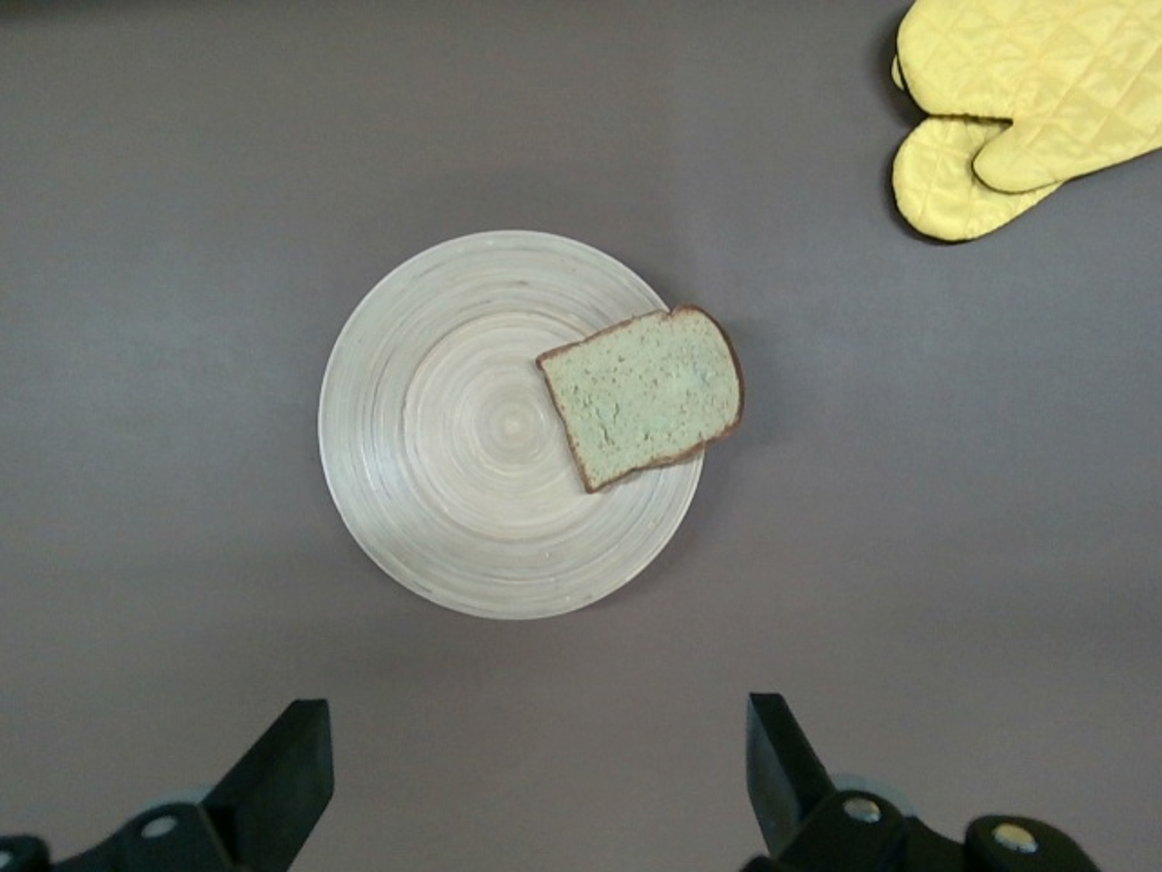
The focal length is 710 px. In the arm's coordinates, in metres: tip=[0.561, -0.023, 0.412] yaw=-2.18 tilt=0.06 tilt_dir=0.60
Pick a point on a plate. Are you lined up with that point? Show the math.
Plate: at (478, 504)
Where the gripper would land: (602, 490)
Offset right in the picture ≈ -0.102 m
Offset up in the picture ≈ -0.014 m
Picture right, in the arm's axes = (cos(yaw), sin(yaw)) = (cos(-2.18), sin(-2.18)) = (-0.572, -0.820)
Picture up, in the arm's axes = (-sin(yaw), cos(yaw)) = (0.820, -0.572)
Move = offset right × picture right + offset up × picture up = -0.102 × (-0.572, -0.820) + (-0.014) × (0.820, -0.572) = (0.047, 0.092) m
Goal = tip + move = (0.561, -0.023) + (0.047, 0.092) = (0.608, 0.069) m
Distance to move = √(0.047² + 0.092²) = 0.103 m
Lined up (within 0.02 m)? 0.103 ≥ 0.02, so no
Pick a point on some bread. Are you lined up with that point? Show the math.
Bread: at (643, 395)
Where the gripper would land: (602, 490)
Offset right in the picture ≈ 0.032 m
Offset up in the picture ≈ 0.073 m
Picture right, in the arm's axes = (cos(yaw), sin(yaw)) = (cos(-2.18), sin(-2.18)) = (-0.572, -0.820)
Picture up, in the arm's axes = (-sin(yaw), cos(yaw)) = (0.820, -0.572)
Move = offset right × picture right + offset up × picture up = 0.032 × (-0.572, -0.820) + 0.073 × (0.820, -0.572) = (0.042, -0.068) m
Goal = tip + move = (0.561, -0.023) + (0.042, -0.068) = (0.603, -0.091) m
Distance to move = √(0.042² + (-0.068)²) = 0.080 m
Lined up (within 0.02 m)? 0.080 ≥ 0.02, so no
